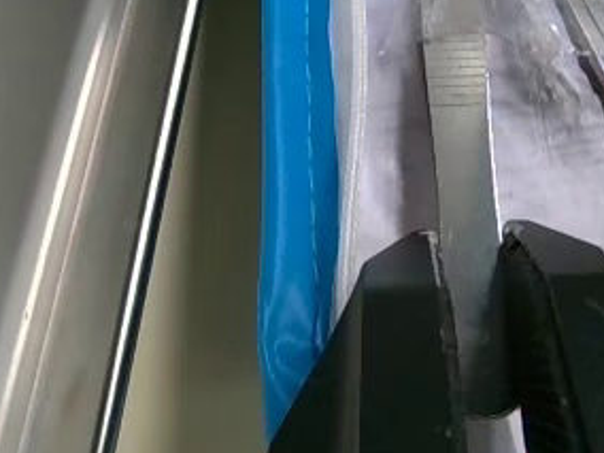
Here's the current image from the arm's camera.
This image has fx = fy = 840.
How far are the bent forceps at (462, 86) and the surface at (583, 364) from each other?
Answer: about 5.5 centimetres
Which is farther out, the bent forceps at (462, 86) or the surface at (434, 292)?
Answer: the bent forceps at (462, 86)
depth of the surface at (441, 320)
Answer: about 7.5 centimetres
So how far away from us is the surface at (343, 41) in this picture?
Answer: about 12.1 centimetres
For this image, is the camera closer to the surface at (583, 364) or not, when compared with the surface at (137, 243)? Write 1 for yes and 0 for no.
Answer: 1
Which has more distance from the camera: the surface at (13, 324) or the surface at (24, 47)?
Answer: the surface at (24, 47)
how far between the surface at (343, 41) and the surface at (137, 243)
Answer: about 4.7 centimetres
